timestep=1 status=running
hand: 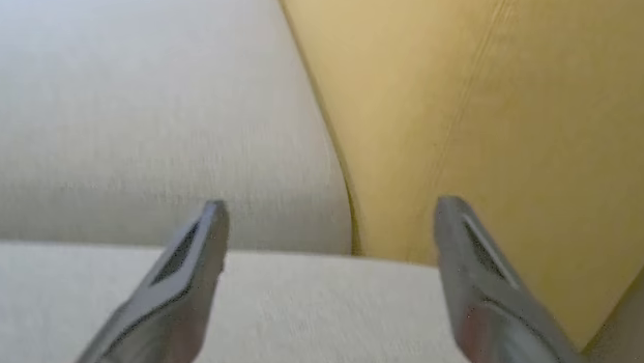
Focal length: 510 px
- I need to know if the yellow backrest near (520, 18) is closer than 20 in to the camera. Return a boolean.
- True
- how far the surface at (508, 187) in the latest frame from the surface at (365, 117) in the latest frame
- 6.9 in.
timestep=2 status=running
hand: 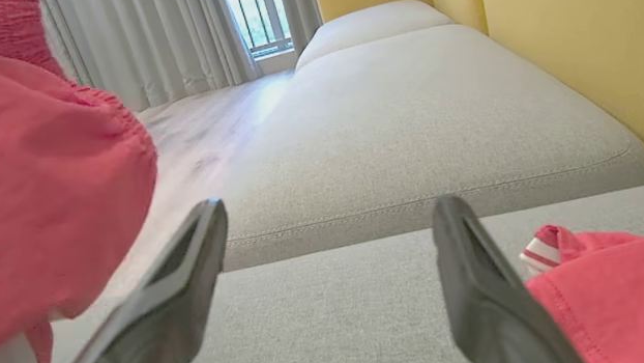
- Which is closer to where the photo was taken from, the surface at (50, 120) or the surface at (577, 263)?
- The surface at (50, 120).
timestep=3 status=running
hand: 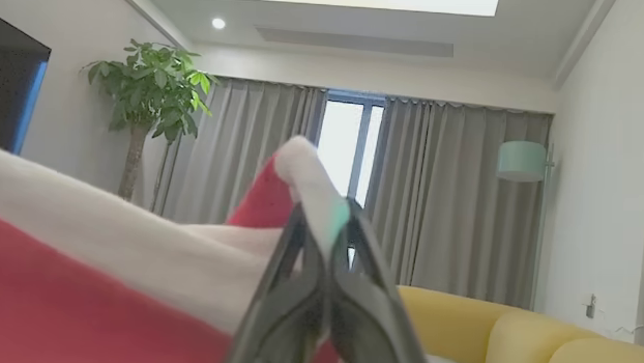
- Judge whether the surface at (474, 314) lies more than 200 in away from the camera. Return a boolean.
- False
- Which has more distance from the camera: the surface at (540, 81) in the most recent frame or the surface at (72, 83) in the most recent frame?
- The surface at (540, 81) in the most recent frame.
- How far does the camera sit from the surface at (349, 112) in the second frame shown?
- 32.5 in.
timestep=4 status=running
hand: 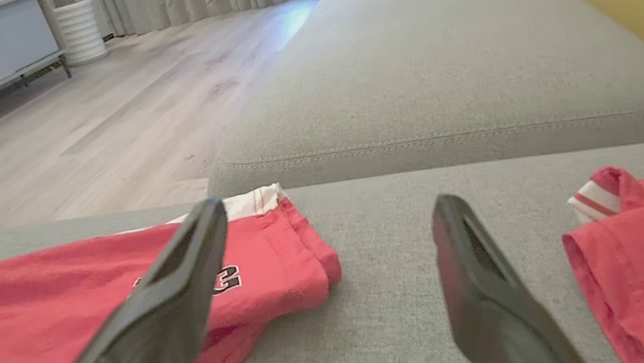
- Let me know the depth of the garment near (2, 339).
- 10.2 in.
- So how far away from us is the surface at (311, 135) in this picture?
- 22.5 in.
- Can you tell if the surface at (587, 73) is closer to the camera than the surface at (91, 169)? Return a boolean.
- True
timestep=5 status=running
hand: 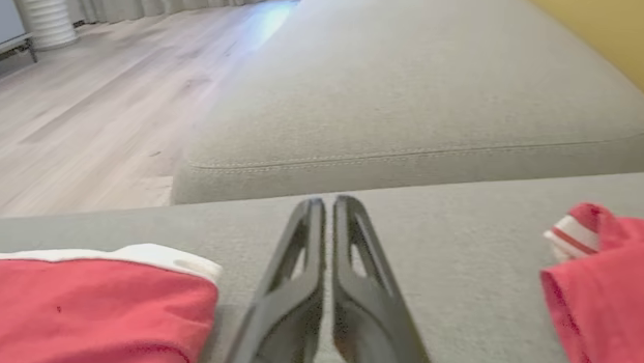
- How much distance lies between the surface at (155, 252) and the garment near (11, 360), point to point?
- 3.2 in.
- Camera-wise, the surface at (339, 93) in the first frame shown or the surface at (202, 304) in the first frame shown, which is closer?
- The surface at (202, 304) in the first frame shown.
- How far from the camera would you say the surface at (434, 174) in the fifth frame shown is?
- 20.1 in.
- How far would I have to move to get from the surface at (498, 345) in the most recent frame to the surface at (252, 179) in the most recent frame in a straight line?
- 14.1 in.
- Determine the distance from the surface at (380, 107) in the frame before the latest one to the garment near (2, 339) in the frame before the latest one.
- 16.6 in.
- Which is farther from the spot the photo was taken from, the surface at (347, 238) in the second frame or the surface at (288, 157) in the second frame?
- The surface at (288, 157) in the second frame.
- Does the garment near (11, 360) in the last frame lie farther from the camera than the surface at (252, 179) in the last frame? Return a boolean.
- False
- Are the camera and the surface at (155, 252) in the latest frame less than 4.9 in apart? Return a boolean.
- False
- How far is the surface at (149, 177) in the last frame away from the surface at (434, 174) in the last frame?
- 38.6 in.
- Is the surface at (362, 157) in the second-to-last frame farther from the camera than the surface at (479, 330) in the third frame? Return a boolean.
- False
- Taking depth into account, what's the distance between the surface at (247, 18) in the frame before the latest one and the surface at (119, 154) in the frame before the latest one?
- 75.3 in.
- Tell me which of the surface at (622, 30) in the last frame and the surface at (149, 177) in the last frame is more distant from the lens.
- The surface at (149, 177) in the last frame.
